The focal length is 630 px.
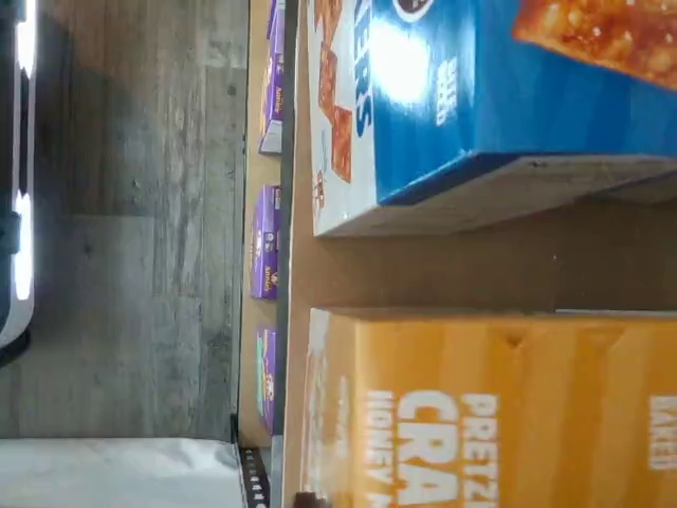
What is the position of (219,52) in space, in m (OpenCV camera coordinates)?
(-0.213, -0.355, 1.068)

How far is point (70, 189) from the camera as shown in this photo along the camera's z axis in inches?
39.63

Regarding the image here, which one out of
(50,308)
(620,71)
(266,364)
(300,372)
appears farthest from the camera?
(50,308)

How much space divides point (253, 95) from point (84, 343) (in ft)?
1.534

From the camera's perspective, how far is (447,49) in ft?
0.457

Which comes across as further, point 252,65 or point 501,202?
point 252,65

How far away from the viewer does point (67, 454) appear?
931mm

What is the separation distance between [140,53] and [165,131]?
0.132 m

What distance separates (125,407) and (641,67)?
3.300ft

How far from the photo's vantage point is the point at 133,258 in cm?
102.0

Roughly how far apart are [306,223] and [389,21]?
0.157m

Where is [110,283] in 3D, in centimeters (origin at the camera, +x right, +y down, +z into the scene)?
(-37.4, 2.8, 101.1)

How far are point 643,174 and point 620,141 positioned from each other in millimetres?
31

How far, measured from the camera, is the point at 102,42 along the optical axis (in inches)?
40.56

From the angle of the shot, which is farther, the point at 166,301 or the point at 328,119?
the point at 166,301

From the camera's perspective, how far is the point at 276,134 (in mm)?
872

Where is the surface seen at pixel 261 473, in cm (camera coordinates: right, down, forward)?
(-11.2, 27.0, 83.2)

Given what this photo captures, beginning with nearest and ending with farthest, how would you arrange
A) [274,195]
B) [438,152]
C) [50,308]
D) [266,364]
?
[438,152], [274,195], [266,364], [50,308]

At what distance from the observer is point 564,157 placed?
125 mm

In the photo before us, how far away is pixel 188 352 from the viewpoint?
103.0 cm

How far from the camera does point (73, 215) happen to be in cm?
100.5

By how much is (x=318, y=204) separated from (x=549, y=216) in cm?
13.7

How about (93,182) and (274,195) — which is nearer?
(274,195)
